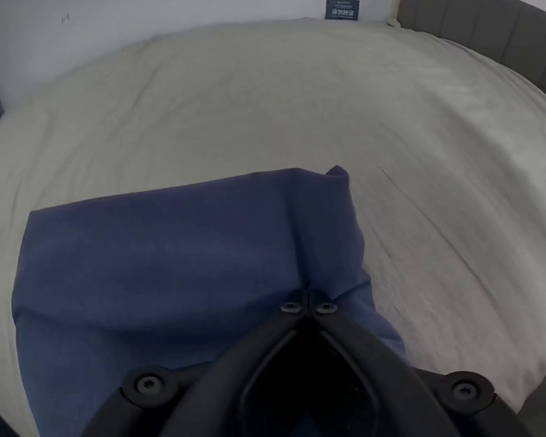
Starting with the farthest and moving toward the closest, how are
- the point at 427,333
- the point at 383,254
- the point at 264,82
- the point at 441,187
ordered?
the point at 264,82 > the point at 441,187 > the point at 383,254 > the point at 427,333

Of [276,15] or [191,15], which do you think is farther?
[276,15]

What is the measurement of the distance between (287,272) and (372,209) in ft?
0.255

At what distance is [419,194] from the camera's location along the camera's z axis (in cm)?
15.6

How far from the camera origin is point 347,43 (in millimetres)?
391

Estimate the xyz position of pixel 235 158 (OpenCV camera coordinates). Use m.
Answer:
(-0.032, -0.048, 0.183)

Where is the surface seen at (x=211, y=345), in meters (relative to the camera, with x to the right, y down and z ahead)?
(-0.034, 0.067, 0.110)

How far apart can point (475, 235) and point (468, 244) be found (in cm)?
1.4

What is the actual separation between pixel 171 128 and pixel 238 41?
36.9 cm

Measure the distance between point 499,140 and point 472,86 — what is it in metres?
0.196

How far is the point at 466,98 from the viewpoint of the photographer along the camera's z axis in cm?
25.0

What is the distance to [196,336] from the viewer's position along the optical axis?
0.110 m

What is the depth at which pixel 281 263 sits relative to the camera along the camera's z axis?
121mm

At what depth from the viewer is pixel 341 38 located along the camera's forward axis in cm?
42.6

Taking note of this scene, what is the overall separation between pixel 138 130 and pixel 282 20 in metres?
0.946

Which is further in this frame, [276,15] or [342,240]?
[276,15]

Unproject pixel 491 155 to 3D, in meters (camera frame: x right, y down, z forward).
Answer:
(0.252, -0.067, 0.176)

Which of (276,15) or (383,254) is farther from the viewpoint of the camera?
(276,15)

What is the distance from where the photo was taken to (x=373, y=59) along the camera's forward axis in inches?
12.82

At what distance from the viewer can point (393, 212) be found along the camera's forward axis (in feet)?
0.488

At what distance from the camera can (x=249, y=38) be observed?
17.07 inches

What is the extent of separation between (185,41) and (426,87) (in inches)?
23.96

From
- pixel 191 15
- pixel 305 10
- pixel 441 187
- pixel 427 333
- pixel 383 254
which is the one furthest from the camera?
pixel 305 10
